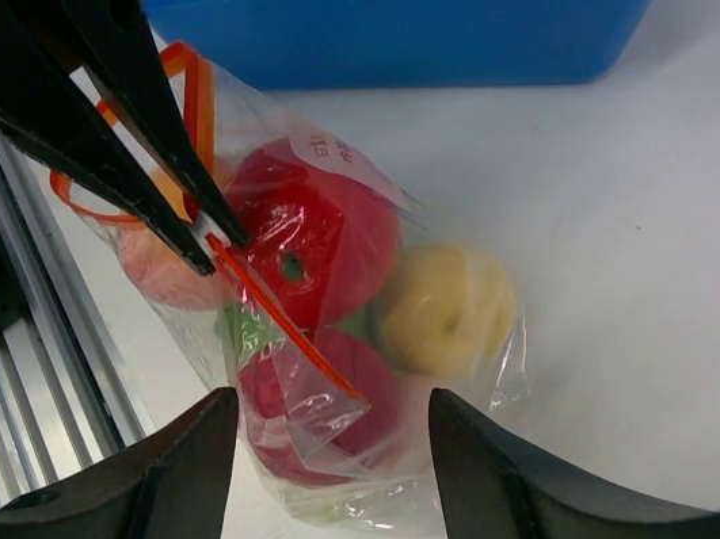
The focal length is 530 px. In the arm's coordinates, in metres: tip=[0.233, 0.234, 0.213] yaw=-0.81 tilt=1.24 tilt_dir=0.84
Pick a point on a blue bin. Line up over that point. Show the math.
Blue bin: at (275, 44)
Spot straight below the gripper: (348, 415)
Offset right in the image ≈ -0.072 m
Offset up in the image ≈ 0.290 m
Image right, in the arm's axes = (cos(yaw), sin(yaw)) = (cos(-0.81), sin(-0.81)) = (0.689, -0.724)
Image up, in the arm's axes = (-sin(yaw), cos(yaw)) = (0.724, 0.689)
Move = offset right * image right + offset up * image up = -0.072 * (0.689, -0.724) + 0.290 * (0.724, 0.689) = (0.160, 0.252) m
Target = tip + move = (0.233, 0.234) + (0.160, 0.252) = (0.393, 0.486) m
Length of the move = sqrt(0.160^2 + 0.252^2) = 0.299 m
Lined up to begin with (within 0.02 m)? 0.299 >= 0.02, so no
